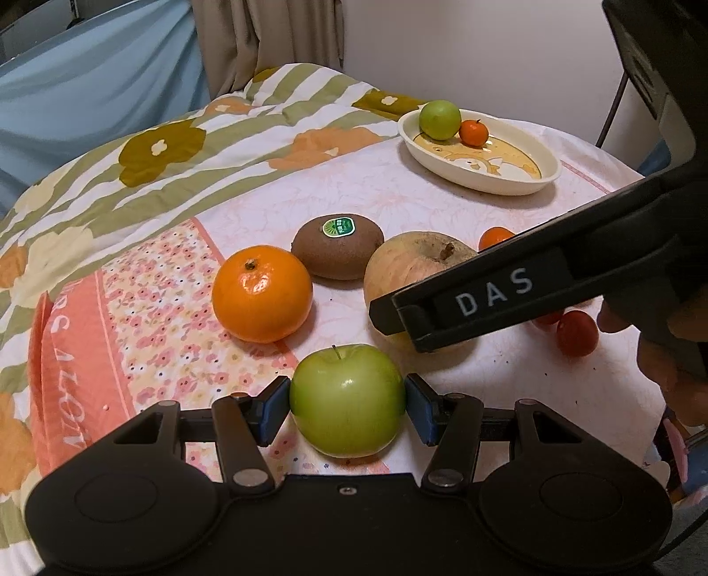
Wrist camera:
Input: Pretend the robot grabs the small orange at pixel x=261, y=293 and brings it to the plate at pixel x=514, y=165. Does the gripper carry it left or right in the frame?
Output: Right.
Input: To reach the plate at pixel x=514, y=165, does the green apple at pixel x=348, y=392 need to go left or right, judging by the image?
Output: Right.
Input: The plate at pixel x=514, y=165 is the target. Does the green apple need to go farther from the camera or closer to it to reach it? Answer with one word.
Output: Farther.
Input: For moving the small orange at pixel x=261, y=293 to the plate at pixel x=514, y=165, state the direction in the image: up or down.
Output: Up.
